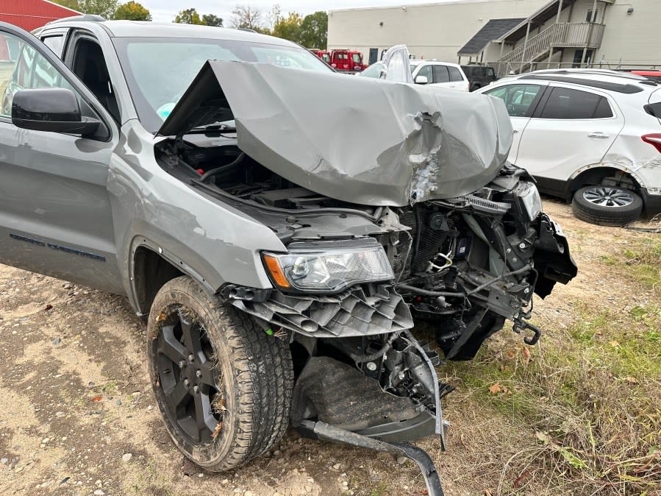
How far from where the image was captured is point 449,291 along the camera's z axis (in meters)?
2.66

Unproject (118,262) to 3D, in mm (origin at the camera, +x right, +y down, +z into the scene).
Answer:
(-1147, 77, 2557)

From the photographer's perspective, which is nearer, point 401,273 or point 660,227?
point 401,273

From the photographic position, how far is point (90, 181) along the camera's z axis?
2535 millimetres

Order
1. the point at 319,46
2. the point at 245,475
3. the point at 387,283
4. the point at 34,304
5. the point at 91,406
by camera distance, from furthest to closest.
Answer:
the point at 319,46, the point at 34,304, the point at 91,406, the point at 245,475, the point at 387,283

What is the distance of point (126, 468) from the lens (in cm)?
227

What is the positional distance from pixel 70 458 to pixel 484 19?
3895 centimetres

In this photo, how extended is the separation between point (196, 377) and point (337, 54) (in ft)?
84.6

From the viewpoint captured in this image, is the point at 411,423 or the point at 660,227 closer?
the point at 411,423

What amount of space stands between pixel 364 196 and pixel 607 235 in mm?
4644

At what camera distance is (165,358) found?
7.68 feet

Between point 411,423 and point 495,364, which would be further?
point 495,364

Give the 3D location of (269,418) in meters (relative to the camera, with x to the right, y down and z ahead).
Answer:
(-0.25, 0.70, 1.94)

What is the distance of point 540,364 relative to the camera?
2.96m

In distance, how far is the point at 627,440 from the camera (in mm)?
2316

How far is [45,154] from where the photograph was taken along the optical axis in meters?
2.69

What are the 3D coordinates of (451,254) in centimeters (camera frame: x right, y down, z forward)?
(69, 4, 268)

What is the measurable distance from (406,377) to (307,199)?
921 millimetres

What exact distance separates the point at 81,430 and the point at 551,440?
244 cm

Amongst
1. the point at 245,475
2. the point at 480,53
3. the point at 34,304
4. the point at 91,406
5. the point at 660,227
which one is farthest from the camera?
the point at 480,53

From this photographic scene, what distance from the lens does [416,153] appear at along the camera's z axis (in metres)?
2.20

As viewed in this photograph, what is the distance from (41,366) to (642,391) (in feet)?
11.8

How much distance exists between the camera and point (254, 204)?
6.66ft
